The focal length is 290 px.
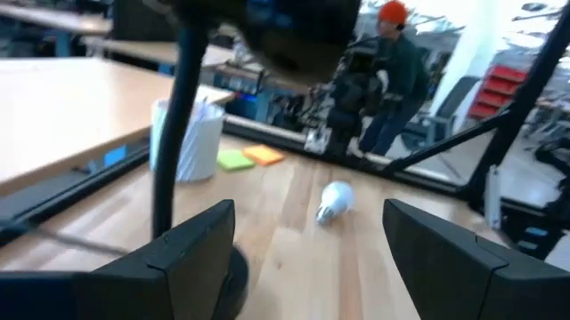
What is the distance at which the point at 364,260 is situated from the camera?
1.410 feet

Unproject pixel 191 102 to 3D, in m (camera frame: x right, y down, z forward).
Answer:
(-0.081, -0.051, 0.244)

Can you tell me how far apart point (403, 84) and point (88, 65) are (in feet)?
4.308

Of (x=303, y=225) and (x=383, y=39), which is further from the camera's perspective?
(x=383, y=39)

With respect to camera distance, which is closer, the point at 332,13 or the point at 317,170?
the point at 332,13

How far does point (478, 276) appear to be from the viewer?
0.062 meters

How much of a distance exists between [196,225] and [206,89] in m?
1.316

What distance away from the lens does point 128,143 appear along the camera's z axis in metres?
0.692

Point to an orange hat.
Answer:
(393, 12)

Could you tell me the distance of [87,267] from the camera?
1.023 ft

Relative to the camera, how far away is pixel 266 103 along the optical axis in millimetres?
2230

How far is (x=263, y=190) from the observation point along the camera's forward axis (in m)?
0.550

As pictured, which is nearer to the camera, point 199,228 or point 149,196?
point 199,228

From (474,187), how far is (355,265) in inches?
18.83

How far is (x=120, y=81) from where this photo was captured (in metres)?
1.113

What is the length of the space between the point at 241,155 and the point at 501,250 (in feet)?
2.040

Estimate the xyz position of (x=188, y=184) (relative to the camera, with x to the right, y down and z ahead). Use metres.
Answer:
(-0.174, 0.039, 0.508)

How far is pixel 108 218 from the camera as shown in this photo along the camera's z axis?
38.7cm
